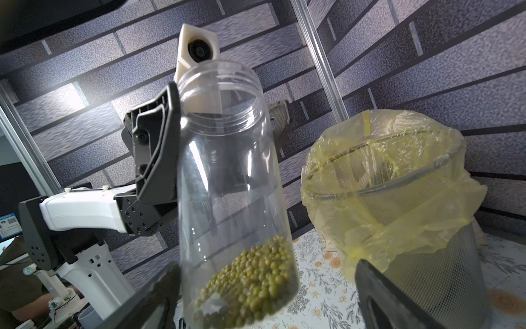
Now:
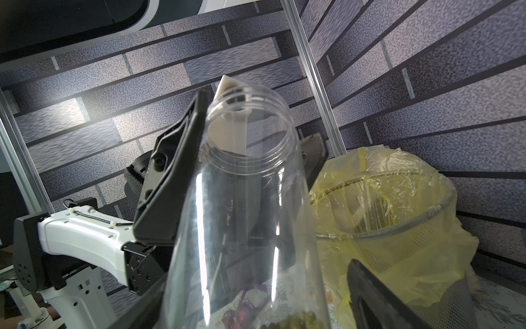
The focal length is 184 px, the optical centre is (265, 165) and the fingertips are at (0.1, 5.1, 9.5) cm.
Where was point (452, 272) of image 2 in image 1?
[459, 218]
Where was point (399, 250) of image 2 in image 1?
[405, 203]
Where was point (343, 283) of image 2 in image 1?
[349, 238]
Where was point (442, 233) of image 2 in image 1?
[449, 183]
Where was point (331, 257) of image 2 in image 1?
[337, 216]
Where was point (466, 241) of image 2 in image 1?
[474, 189]
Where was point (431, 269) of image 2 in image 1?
[437, 217]
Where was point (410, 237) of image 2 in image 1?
[417, 189]
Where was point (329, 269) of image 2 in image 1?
[336, 228]
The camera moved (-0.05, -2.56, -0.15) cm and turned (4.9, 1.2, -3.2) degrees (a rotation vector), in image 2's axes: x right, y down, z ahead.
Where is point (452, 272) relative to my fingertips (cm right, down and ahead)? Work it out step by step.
In image 1: (459, 218)
Lens distortion: small, but non-square pixels can throw off triangulation
Depth ~ 20.4 cm
Right of the camera ~ 20.8 cm
Down from the camera ~ 11.0 cm
Offset = (right, down, depth) - fingertips = (20.8, 11.0, 20.4) - (0.1, 5.1, 9.5) = (20.7, 5.9, 10.9) cm
If I closed now, would that point be between the fingertips? no
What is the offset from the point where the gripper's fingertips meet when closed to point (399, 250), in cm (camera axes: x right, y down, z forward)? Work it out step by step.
In image 1: (405, 203)
Lens distortion: small, but non-square pixels can throw off triangulation
Depth ~ 21.9 cm
Right of the camera ~ 16.0 cm
Down from the camera ~ 9.4 cm
Offset = (right, down, depth) - fingertips = (16.0, 9.4, 21.9) - (0.1, 5.1, 9.5) = (15.9, 4.3, 12.4) cm
If I closed now, would that point be between the fingertips? no
